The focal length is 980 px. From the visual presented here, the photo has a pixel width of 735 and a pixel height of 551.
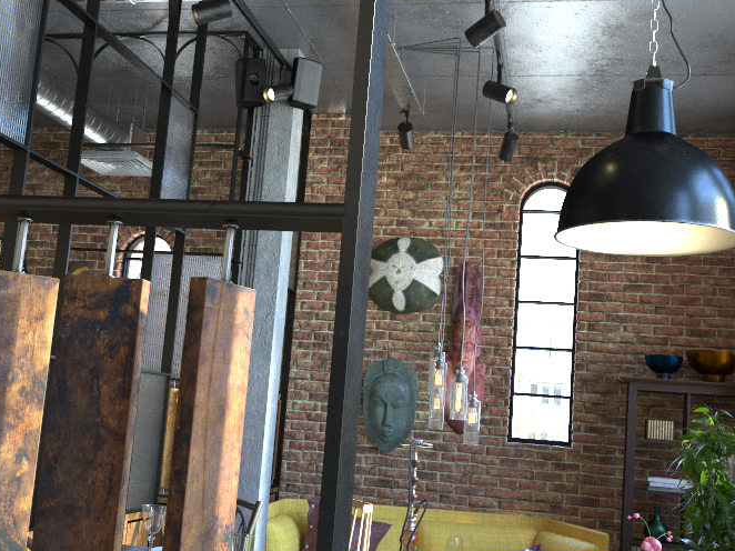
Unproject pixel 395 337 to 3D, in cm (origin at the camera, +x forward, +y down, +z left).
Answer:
(668, 42, -19)

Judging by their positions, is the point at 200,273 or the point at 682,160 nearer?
the point at 682,160

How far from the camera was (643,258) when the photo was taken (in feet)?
21.1

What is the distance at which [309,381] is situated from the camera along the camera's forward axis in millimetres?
6381

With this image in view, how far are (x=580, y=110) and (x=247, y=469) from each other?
3.05m

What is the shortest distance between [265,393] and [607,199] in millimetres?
2937

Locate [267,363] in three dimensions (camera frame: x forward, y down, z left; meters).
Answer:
(5.25, 0.47, 0.54)

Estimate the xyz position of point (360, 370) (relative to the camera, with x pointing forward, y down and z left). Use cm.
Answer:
(67, 6, 0)

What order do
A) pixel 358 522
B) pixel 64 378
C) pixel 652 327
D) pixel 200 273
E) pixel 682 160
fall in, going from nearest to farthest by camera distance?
pixel 64 378 < pixel 682 160 < pixel 200 273 < pixel 358 522 < pixel 652 327

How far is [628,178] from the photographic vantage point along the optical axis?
8.75 ft

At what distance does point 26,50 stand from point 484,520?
4.27 metres

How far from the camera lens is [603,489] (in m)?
6.26

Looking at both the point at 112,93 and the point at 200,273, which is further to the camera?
the point at 112,93

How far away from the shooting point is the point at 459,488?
6433 mm

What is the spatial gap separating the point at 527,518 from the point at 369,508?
3.17 metres

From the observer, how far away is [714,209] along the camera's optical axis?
104 inches

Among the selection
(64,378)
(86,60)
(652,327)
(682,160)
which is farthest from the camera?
(652,327)

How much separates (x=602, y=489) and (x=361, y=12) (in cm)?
599

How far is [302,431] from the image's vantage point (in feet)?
20.8

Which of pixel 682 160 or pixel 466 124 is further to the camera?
pixel 466 124

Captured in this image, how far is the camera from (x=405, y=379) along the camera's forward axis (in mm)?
6537

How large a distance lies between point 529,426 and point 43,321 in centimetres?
605

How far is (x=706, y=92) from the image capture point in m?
5.76
